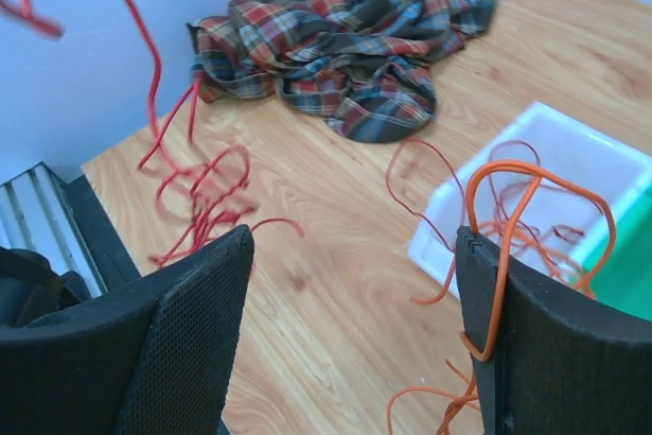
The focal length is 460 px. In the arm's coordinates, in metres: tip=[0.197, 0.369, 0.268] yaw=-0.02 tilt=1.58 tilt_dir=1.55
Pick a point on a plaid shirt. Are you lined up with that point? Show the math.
Plaid shirt: at (335, 48)
Going straight down, the gripper lands at: (414, 425)
Error right in the picture ≈ -0.067 m
Error up in the picture ≈ 0.385 m
Picture right, in the arm's axes = (cos(yaw), sin(yaw)) = (cos(-0.02), sin(-0.02)) = (1.000, -0.020)
Picture up, in the arm's axes = (-sin(yaw), cos(yaw)) = (0.020, 1.000)
Move = error right × picture right + error up × picture up = -0.067 × (1.000, -0.020) + 0.385 × (0.020, 1.000) = (-0.059, 0.386) m
New position = tip + move = (0.197, 0.369) + (-0.059, 0.386) = (0.138, 0.755) m
Length of the move = √((-0.059)² + 0.386²) = 0.390 m
Lined up (within 0.02 m)? 0.390 ≥ 0.02, so no
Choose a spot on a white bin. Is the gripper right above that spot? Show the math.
White bin: at (591, 159)
Going straight down, the gripper lands at: (414, 425)
Error right in the picture ≈ 0.170 m
Error up in the picture ≈ 0.190 m
Picture right, in the arm's axes = (cos(yaw), sin(yaw)) = (cos(-0.02), sin(-0.02)) = (1.000, -0.020)
Picture up, in the arm's axes = (-sin(yaw), cos(yaw)) = (0.020, 1.000)
Move = error right × picture right + error up × picture up = 0.170 × (1.000, -0.020) + 0.190 × (0.020, 1.000) = (0.174, 0.187) m
New position = tip + move = (0.197, 0.369) + (0.174, 0.187) = (0.371, 0.556) m
Length of the move = √(0.174² + 0.187²) = 0.255 m
Lined up (within 0.02 m)? 0.255 ≥ 0.02, so no
